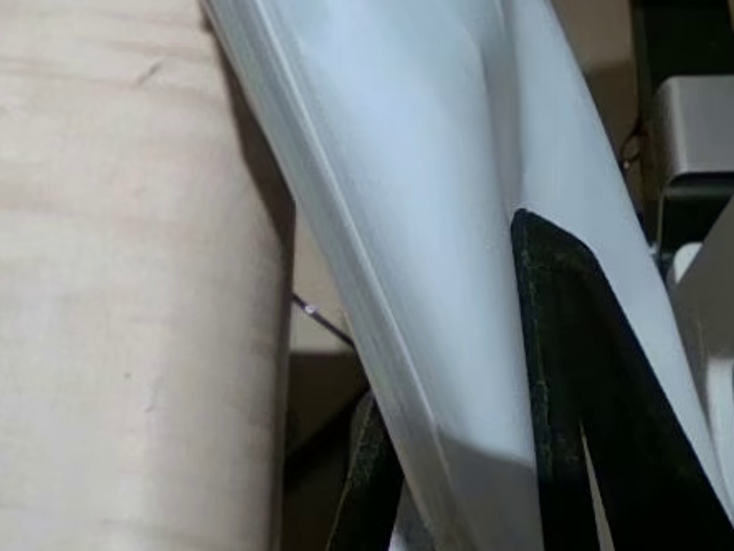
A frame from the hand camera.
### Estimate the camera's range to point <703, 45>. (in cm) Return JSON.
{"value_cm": 51.1}

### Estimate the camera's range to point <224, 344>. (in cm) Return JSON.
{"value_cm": 32.0}

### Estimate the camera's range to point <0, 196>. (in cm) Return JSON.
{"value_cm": 33.4}

